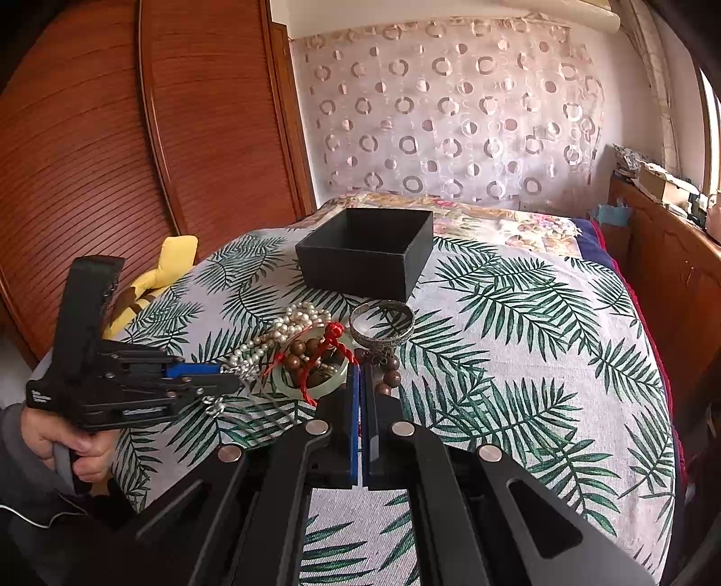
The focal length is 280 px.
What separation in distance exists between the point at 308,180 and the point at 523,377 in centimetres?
244.8

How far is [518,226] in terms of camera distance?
1.072m

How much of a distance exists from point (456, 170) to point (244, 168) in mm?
1502

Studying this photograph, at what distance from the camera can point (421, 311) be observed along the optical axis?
27.0 cm

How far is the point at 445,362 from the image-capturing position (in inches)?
8.52

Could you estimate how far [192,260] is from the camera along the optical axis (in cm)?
67.2

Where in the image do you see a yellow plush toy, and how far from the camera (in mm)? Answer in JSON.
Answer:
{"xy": [166, 265], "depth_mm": 588}

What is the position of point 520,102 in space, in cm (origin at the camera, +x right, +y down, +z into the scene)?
(110.1, -138.0, 127.2)

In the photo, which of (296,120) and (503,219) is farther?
(296,120)

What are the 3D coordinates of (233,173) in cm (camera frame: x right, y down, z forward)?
(-53.5, -55.3, 99.6)

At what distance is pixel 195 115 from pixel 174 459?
3.672 feet

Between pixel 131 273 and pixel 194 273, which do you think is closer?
pixel 194 273

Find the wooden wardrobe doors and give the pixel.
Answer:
(135, 135)

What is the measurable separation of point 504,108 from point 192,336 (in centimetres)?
212.4

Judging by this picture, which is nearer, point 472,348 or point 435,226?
point 472,348

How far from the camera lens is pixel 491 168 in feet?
5.521

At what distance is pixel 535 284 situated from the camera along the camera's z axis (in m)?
0.277

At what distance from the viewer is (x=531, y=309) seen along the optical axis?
247mm

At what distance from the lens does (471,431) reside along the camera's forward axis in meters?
0.164
